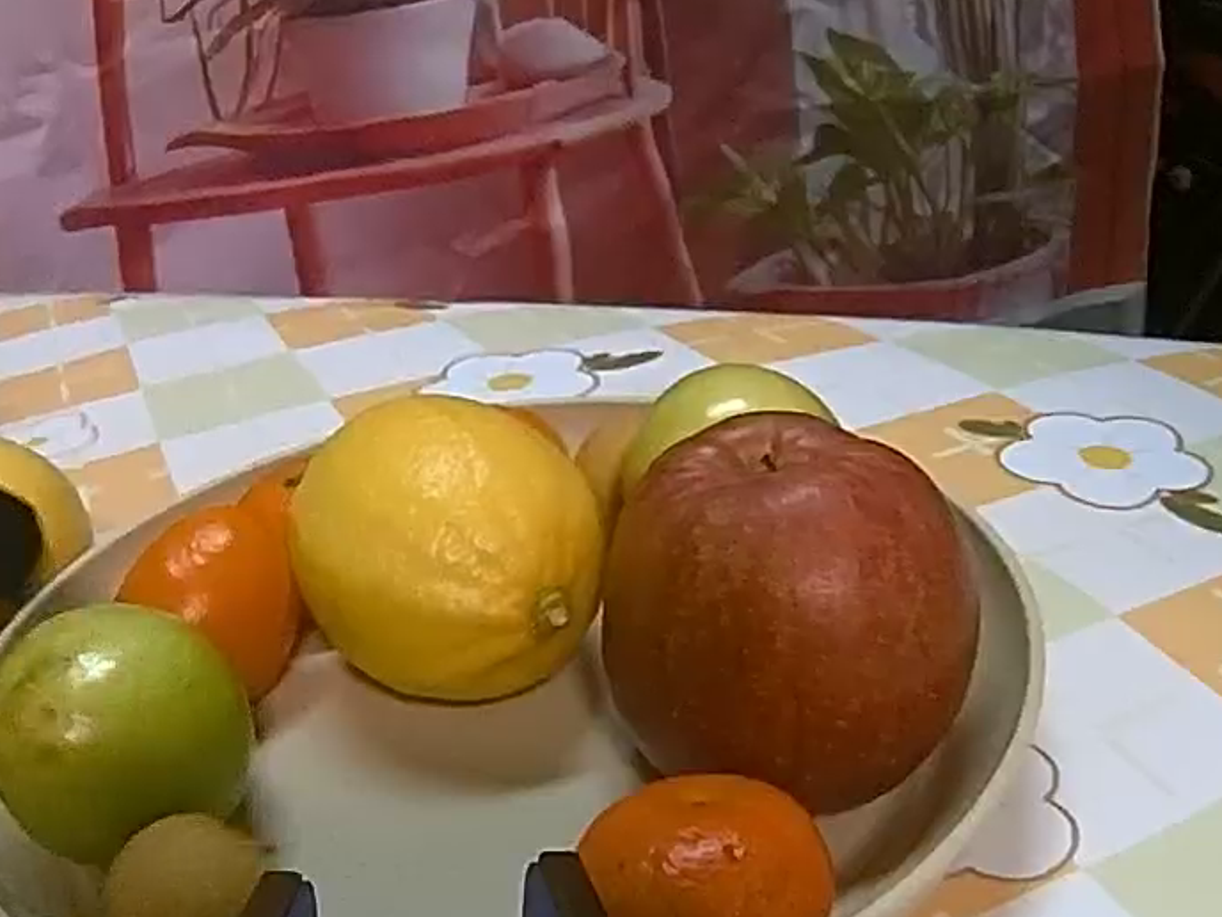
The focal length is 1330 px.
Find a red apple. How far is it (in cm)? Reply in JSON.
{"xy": [791, 617], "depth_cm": 18.3}
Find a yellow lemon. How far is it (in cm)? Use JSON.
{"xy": [444, 537], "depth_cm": 22.1}
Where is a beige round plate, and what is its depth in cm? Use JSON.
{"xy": [414, 818], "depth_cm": 23.0}
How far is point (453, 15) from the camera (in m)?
0.896
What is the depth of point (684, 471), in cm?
20.8
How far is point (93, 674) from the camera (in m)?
0.211
